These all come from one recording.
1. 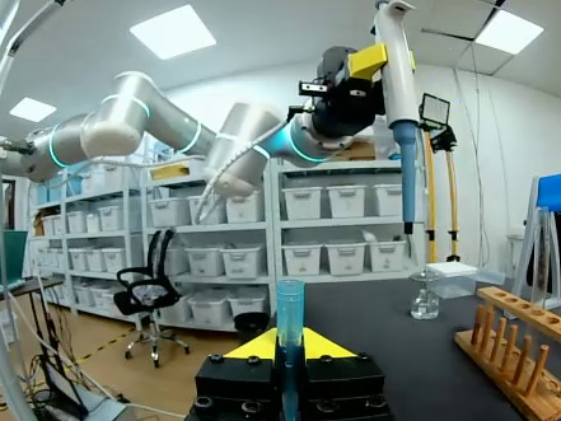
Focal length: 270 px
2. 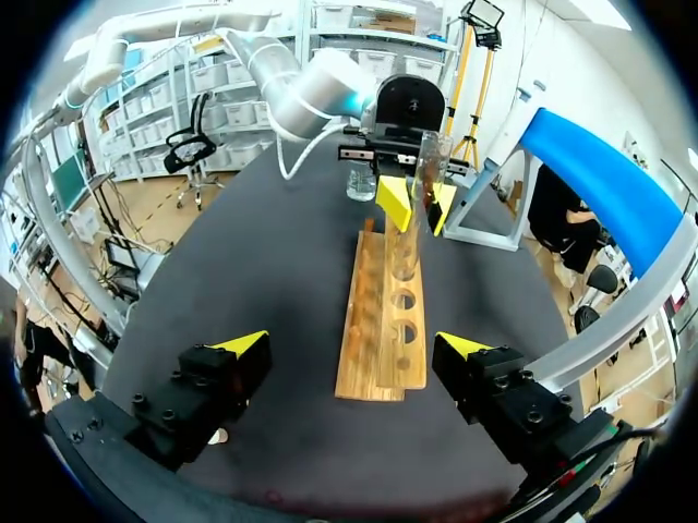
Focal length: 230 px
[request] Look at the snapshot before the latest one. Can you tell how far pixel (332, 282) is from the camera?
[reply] ~81 cm
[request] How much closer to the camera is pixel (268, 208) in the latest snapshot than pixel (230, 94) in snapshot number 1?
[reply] 227 cm
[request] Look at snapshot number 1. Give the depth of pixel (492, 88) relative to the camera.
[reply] ~220 cm
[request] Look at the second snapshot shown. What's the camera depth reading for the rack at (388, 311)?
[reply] ~18 cm
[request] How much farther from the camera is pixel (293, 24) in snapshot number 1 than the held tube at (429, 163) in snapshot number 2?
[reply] 184 cm
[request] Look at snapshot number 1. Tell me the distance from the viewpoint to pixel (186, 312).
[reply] ~209 cm
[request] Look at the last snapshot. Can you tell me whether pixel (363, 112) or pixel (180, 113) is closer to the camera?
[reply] Pixel (363, 112)
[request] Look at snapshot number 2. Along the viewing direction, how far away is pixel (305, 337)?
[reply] ~24 cm
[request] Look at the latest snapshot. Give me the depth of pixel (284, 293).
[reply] ~28 cm
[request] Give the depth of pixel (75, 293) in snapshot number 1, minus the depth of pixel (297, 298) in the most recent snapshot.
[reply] 218 cm
